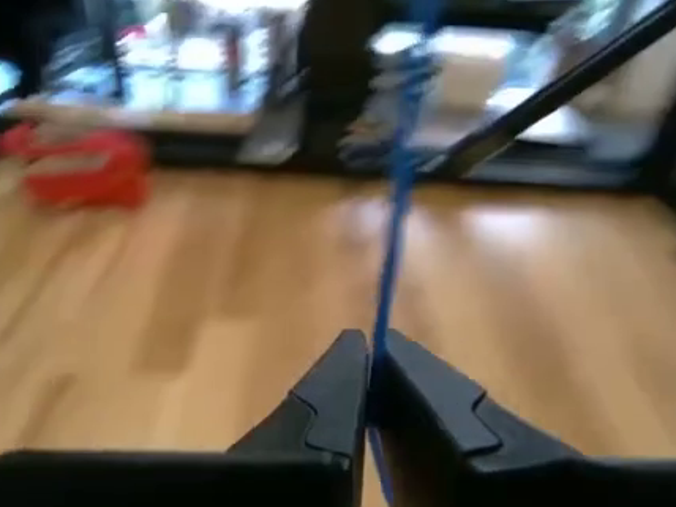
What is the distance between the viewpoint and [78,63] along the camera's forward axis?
262.2 cm

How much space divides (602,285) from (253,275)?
300mm

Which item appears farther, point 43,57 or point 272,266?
point 43,57

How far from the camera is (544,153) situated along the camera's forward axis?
638 mm

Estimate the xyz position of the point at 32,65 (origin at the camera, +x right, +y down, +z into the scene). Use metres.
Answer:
(-1.431, -0.879, 2.315)

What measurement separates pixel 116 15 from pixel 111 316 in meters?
2.13

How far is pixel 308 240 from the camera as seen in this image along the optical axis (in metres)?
0.47

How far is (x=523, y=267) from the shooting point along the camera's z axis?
0.46 meters

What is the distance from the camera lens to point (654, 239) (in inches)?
20.74

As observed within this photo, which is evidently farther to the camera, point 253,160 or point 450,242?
point 253,160

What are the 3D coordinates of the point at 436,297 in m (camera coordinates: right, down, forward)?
(0.078, 0.036, 0.415)

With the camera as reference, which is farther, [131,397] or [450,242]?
[450,242]

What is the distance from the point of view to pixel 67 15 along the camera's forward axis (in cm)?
227.5

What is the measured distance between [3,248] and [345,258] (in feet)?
0.95

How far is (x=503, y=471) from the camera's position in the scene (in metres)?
0.04

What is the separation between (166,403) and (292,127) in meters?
0.37

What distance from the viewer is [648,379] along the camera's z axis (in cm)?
36.2
